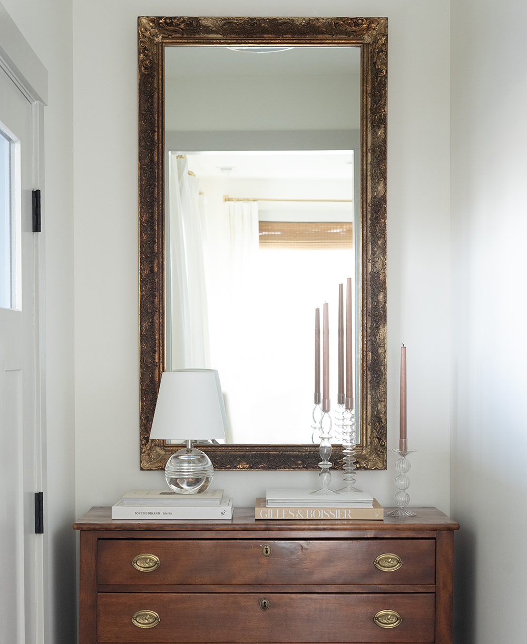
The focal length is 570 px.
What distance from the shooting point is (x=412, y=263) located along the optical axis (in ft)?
6.66

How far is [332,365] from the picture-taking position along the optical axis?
6.54 feet

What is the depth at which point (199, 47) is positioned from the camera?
6.61 feet

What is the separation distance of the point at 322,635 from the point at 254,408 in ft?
2.38

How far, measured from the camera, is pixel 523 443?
145cm

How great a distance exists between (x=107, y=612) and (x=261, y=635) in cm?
46

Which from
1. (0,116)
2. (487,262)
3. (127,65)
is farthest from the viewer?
(127,65)

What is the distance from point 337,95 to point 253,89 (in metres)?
0.30

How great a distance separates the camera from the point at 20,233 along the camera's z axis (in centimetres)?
155

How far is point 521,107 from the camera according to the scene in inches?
57.8

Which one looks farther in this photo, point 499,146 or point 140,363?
point 140,363

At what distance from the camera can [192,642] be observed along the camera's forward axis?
1673mm

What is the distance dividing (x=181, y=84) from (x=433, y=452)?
1574mm

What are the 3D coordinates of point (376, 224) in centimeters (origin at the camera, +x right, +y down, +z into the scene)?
(40, -34, 201)

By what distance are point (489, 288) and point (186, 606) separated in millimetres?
1296

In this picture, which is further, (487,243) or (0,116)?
(487,243)

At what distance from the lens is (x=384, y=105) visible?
2.01 m

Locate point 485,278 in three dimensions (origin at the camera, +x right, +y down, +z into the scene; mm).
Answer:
(669, -131, 1725)

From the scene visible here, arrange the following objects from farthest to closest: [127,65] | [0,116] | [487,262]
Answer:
[127,65]
[487,262]
[0,116]

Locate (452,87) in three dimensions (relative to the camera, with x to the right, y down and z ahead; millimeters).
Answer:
(667, -826, 2010)

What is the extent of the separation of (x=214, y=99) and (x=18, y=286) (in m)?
0.97

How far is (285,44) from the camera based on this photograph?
2006 mm
